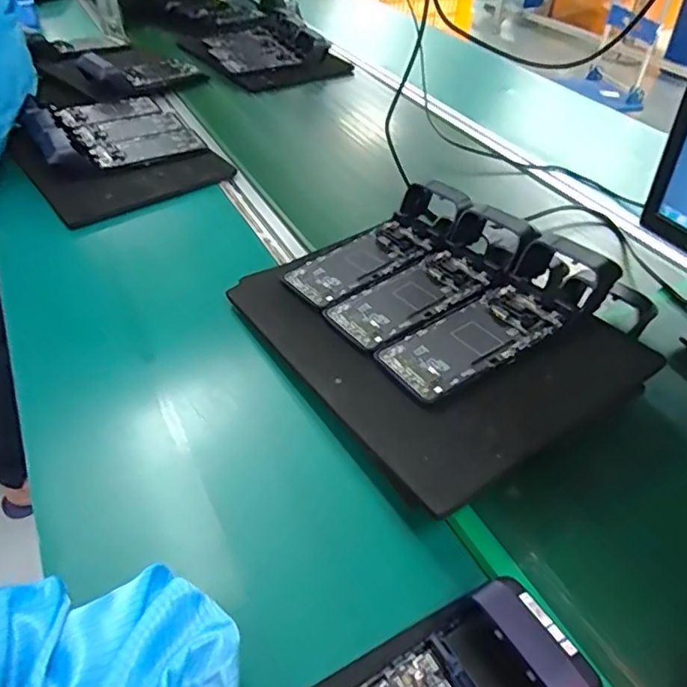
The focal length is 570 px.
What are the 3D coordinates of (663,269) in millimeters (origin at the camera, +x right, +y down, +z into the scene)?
(426, -99, 764)

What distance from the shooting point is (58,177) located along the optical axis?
29.00 inches

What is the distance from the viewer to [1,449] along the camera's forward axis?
43.33 inches

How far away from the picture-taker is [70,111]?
896mm

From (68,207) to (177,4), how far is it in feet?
2.816

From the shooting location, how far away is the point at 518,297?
52.8 centimetres

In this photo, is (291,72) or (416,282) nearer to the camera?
(416,282)

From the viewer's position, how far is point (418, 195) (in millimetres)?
654

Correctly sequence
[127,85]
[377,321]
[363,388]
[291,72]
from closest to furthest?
[363,388]
[377,321]
[127,85]
[291,72]

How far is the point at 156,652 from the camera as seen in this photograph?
0.292 meters

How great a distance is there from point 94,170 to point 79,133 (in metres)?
0.141

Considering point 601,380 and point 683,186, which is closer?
point 601,380

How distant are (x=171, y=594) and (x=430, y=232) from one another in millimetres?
447

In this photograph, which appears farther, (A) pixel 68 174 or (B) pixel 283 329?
(A) pixel 68 174

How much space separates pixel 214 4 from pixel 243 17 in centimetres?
9.0

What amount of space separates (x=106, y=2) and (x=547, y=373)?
130.0 cm

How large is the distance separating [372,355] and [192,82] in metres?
0.804

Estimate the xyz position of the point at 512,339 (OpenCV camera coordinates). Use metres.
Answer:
(0.145, -0.004, 0.490)

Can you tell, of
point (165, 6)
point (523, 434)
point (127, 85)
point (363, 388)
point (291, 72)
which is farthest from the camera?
point (165, 6)

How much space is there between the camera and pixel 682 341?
57.8 cm

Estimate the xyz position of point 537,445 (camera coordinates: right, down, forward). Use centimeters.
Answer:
(14.1, 7.4, 41.7)

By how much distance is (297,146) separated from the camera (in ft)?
4.163

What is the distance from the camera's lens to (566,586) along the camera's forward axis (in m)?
0.394
